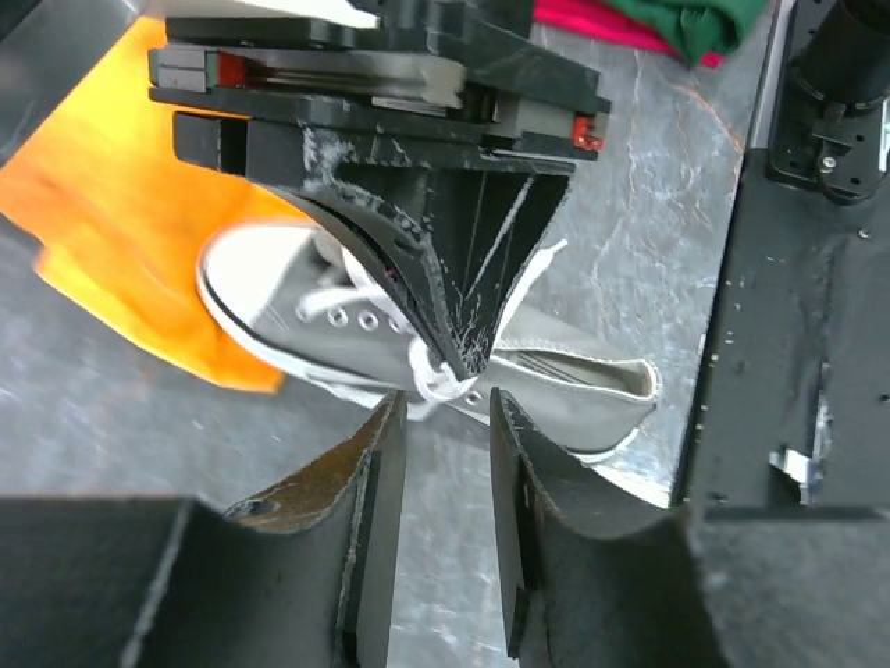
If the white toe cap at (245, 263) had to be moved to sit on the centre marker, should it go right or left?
right
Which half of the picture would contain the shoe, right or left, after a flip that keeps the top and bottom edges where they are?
right
